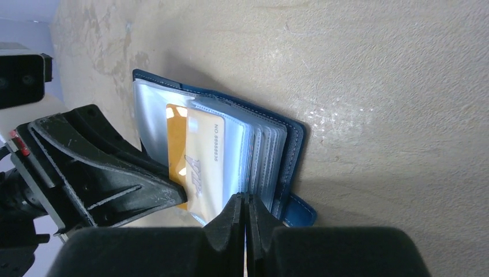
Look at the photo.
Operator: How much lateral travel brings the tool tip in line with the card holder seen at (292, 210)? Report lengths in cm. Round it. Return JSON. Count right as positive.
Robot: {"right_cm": 3}
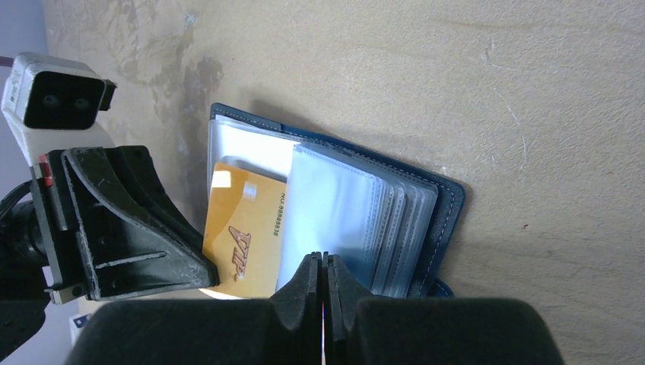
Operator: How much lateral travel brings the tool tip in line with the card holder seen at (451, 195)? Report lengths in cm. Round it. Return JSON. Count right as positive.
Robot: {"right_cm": 5}
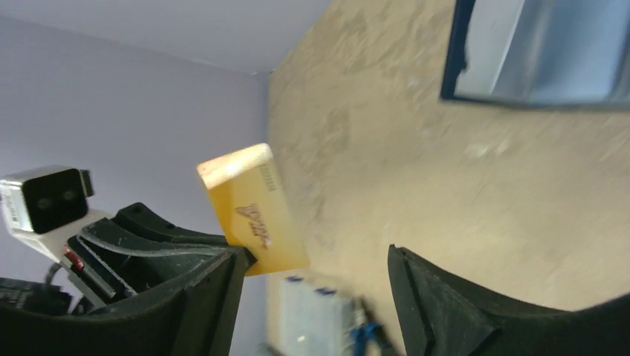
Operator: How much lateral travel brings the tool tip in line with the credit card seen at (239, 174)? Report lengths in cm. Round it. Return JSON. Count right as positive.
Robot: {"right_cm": -5}
